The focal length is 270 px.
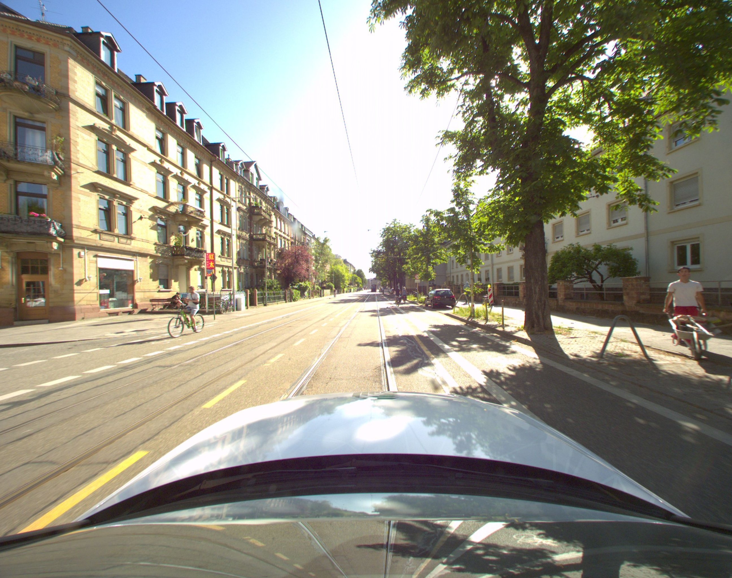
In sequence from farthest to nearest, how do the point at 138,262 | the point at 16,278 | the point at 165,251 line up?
the point at 165,251, the point at 138,262, the point at 16,278

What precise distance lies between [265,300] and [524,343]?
80.4ft

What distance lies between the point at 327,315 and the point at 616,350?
496 inches

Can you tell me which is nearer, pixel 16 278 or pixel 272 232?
pixel 16 278

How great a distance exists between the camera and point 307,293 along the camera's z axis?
4327 centimetres

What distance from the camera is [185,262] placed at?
24.5 metres

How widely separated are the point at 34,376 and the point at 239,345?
355 cm

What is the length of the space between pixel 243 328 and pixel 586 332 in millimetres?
11445

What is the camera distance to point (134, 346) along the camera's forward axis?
764 centimetres

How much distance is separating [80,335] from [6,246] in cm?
900

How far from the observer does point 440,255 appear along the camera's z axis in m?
25.9

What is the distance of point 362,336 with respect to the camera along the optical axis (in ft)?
27.5

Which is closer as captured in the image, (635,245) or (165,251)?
(635,245)

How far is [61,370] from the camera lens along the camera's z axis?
5.31 metres

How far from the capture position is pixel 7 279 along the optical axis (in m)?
14.0

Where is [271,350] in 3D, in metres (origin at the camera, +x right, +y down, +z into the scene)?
(-2.44, 1.54, 6.73)

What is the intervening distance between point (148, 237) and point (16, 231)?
21.6ft

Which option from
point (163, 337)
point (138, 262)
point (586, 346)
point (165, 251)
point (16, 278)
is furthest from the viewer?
point (165, 251)

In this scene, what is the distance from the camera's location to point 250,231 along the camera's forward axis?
37285mm

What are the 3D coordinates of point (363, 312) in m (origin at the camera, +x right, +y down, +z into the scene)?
(-0.48, 1.52, 16.65)

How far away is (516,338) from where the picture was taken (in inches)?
307

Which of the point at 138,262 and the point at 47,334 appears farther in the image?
the point at 138,262

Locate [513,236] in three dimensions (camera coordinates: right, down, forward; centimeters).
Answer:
(443, -156, 854)
